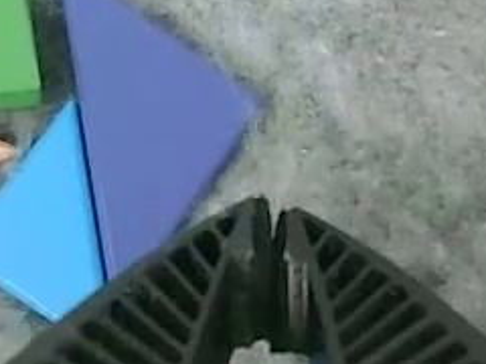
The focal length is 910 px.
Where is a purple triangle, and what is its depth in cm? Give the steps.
Position in the image: (167, 116)
Edge pixels: (82, 118), (250, 92)
Size in pixels = √((250 − 82)² + (118 − 92)²) = 170 px
True size ≈ 3.1 cm
Distance = focal length × true size / size in pixels = 910 × 3.1 / 170 = 16.6 cm
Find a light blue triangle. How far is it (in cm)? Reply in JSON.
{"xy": [31, 241], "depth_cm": 16.1}
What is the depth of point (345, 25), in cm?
19.0
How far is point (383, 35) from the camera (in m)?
0.191
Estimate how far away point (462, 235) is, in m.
0.183
